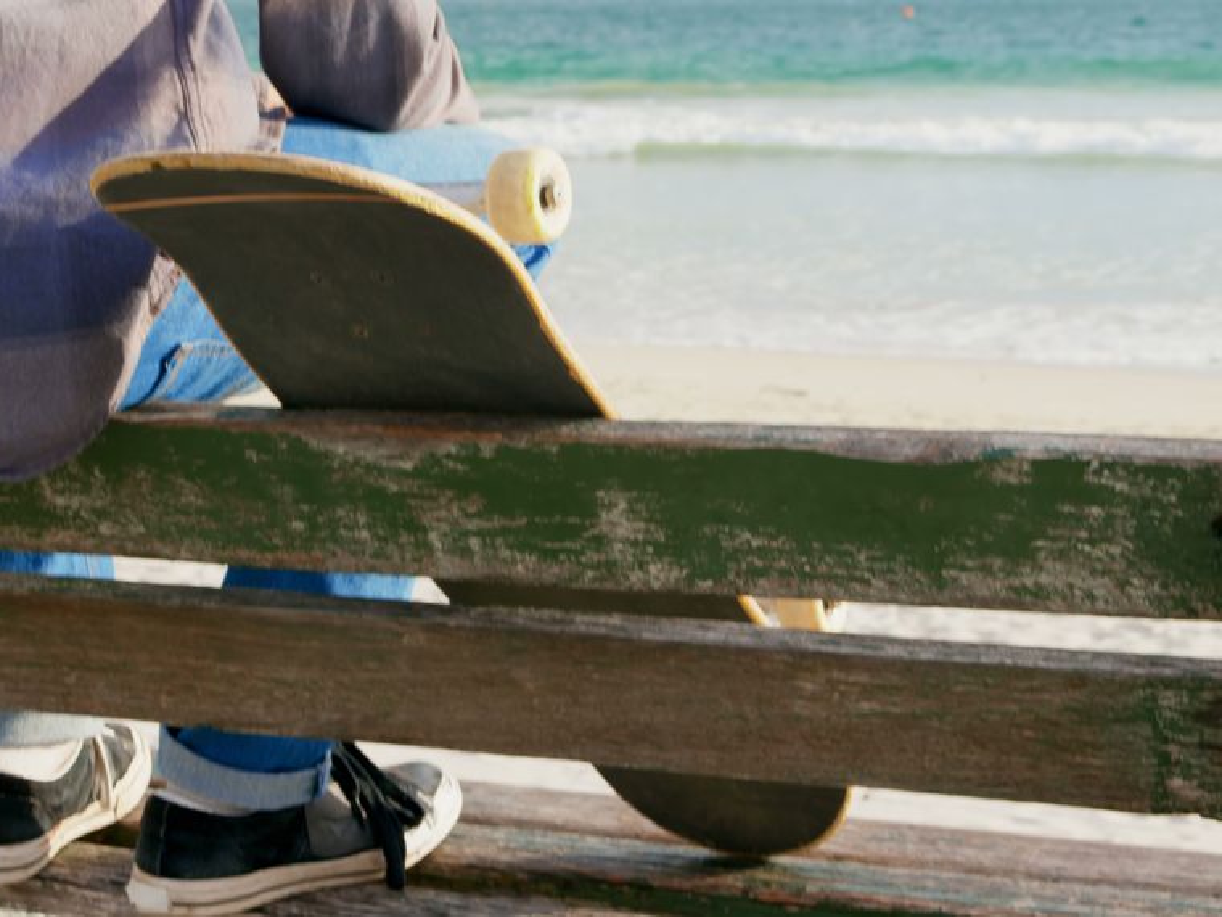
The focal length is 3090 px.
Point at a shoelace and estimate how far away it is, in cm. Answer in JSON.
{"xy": [378, 806], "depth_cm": 271.7}
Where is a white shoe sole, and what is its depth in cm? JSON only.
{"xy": [52, 842], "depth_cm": 276.8}
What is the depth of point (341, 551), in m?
2.340
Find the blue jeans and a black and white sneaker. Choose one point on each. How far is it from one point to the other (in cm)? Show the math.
Blue jeans: at (216, 377), depth: about 269.8 cm
Black and white sneaker: at (36, 810), depth: about 274.7 cm
Offset across the image: about 41.7 cm
Depth offset = 274.7 - 269.8 = 4.9 cm
Total distance = sqrt(offset across the image^2 + depth offset^2) = sqrt(41.7^2 + 4.9^2) = 42.0 cm
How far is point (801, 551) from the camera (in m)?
2.218
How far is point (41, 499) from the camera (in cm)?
243.7
